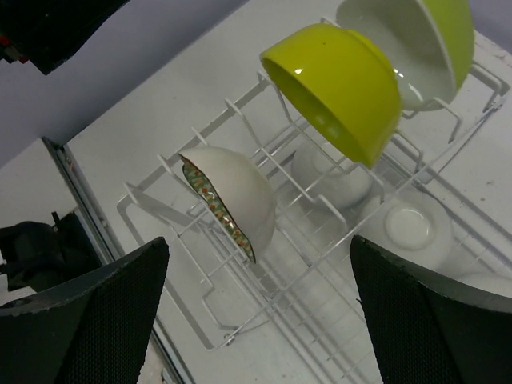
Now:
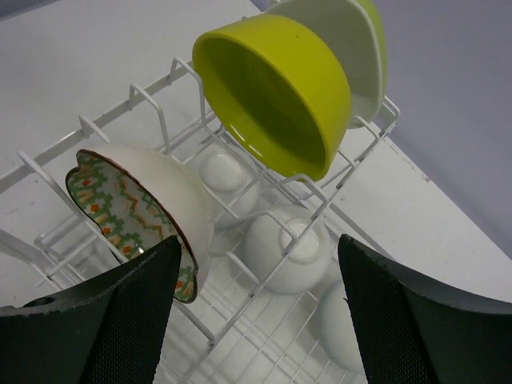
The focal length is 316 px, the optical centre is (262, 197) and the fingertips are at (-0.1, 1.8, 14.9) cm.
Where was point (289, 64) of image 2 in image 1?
[310, 73]
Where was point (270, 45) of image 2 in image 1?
[295, 59]
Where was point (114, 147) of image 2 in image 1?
[203, 150]
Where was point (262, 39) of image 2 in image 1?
[290, 55]
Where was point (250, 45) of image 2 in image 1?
[281, 63]
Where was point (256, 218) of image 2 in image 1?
[370, 200]
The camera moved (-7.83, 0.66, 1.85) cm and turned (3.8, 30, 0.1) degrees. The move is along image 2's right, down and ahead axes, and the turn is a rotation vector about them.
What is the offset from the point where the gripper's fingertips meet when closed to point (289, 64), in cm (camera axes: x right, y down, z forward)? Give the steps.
In image 1: (310, 73)
Lens distortion: small
Corrected for the turn = (310, 73) rotated by (-3.8, -30, -0.1) degrees = (139, 90)
Parallax in x = 139 - 289 = -150 px
Pixels from centre = 139 - 262 = -123 px
Depth = (focal length * move right - pixels from centre * move ahead) / parallax = (316 * (-7.83) - (-123) * 1.85) / (-150) = (-2474.28 - (-227.55)) / (-150) = -2246.73 / (-150) = 15.0 cm
Right of the camera = (x - centre x) * depth / focal length = (289 - 262) * 15.0 / 316 = 1.3 cm
Down from the camera = (y - centre y) * depth / focal length = (64 - 197) * 15.0 / 316 = -6.3 cm
From the fingertips = (right, down, depth) - fingertips = (1.3, -6.3, 15.0) - (-0.1, 1.8, 14.9) = (1.4, -8.1, 0.1) cm
Between the fingers? no
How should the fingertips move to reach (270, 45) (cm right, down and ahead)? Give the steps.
In image 1: (295, 59)
Lens distortion: small
Corrected for the turn = (295, 59) rotated by (-3.8, -30, -0.1) degrees = (122, 73)
Parallax in x = 122 - 270 = -148 px
Pixels from centre = 122 - 262 = -140 px
Depth = (focal length * move right - pixels from centre * move ahead) / parallax = (316 * (-7.83) - (-140) * 1.85) / (-148) = (-2474.28 - (-259)) / (-148) = -2215.28 / (-148) = 15.0 cm
Right of the camera = (x - centre x) * depth / focal length = (270 - 262) * 15.0 / 316 = 0.4 cm
Down from the camera = (y - centre y) * depth / focal length = (45 - 197) * 15.0 / 316 = -7.2 cm
From the fingertips = (right, down, depth) - fingertips = (0.4, -7.2, 15.0) - (-0.1, 1.8, 14.9) = (0.5, -9.0, 0.1) cm
Between the fingers? no
